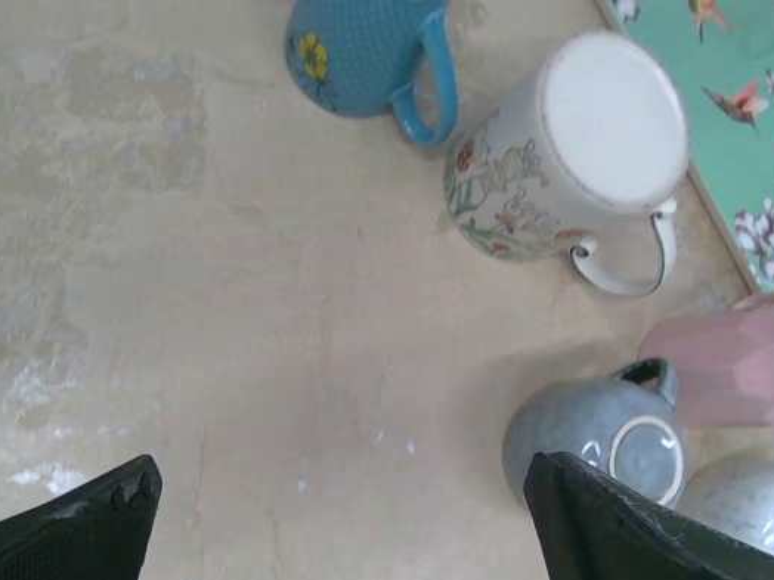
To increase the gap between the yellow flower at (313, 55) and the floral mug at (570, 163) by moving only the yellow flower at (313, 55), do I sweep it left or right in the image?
Left
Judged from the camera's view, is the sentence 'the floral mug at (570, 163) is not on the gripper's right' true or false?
False
